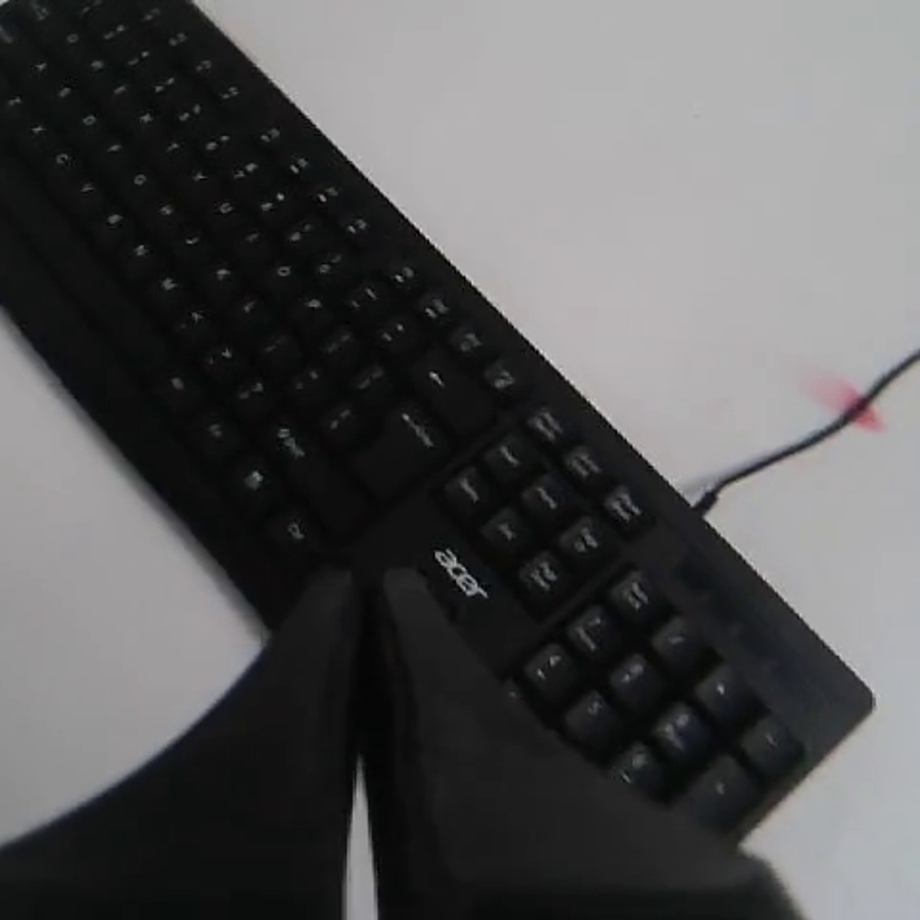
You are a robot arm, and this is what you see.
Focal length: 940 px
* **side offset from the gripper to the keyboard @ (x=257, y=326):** left by 34 millimeters
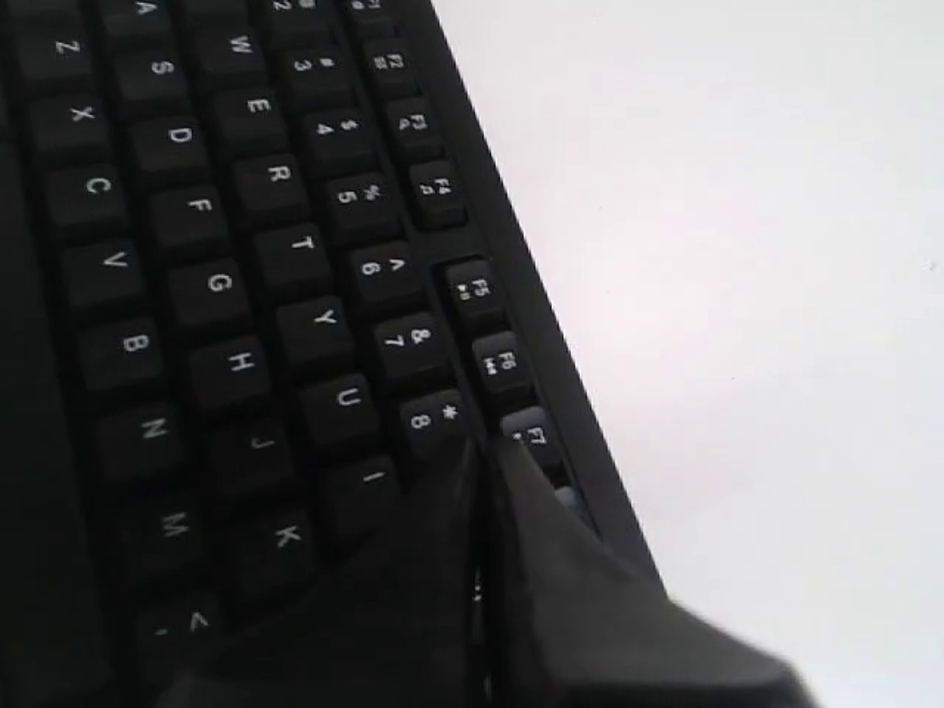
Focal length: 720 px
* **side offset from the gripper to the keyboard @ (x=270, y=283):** left by 45 millimeters
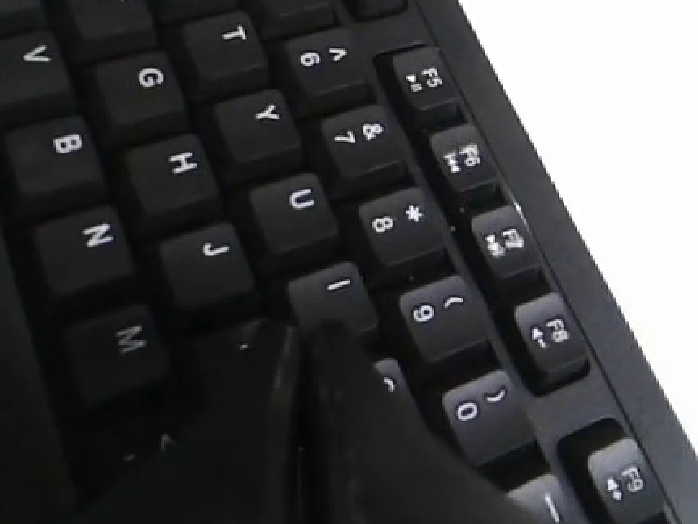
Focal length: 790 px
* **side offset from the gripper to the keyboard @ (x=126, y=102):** left by 33 millimeters
